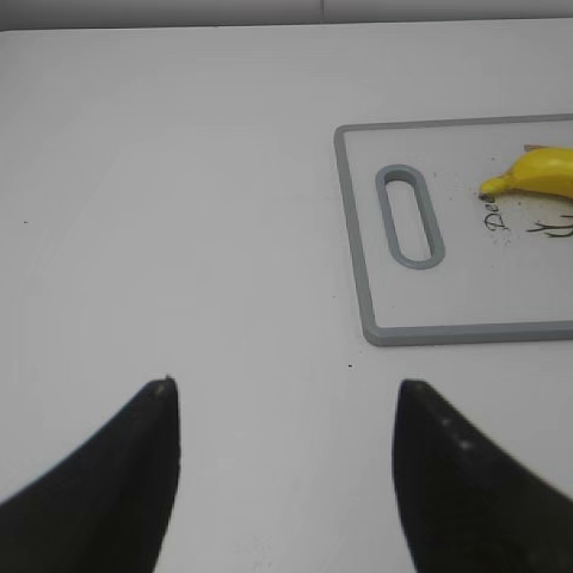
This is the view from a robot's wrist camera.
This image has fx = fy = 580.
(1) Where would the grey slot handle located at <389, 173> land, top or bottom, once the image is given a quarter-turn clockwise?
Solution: bottom
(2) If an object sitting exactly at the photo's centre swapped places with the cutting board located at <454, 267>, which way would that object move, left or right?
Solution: right
